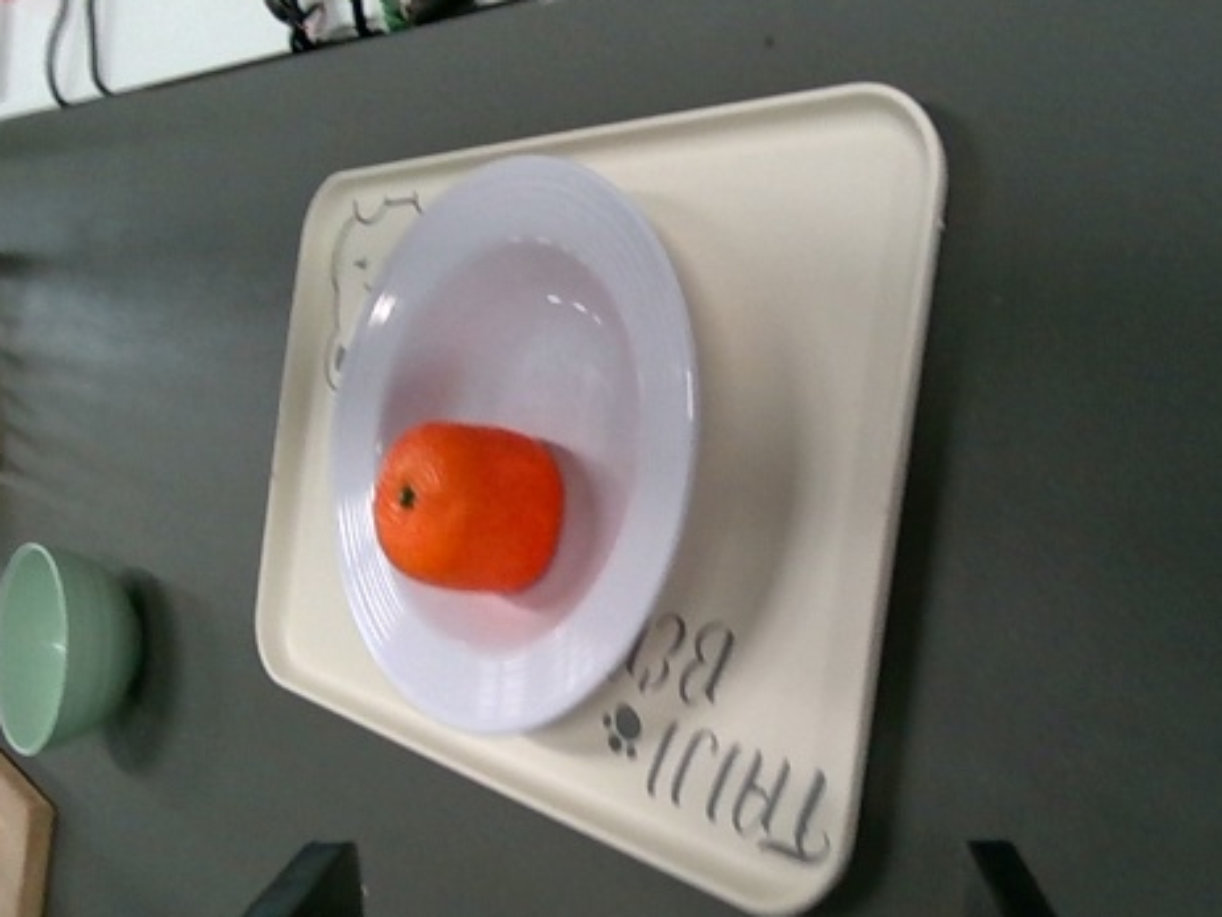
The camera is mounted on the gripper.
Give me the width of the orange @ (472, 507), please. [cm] 7 centimeters
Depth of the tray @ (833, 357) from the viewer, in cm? 33 centimeters
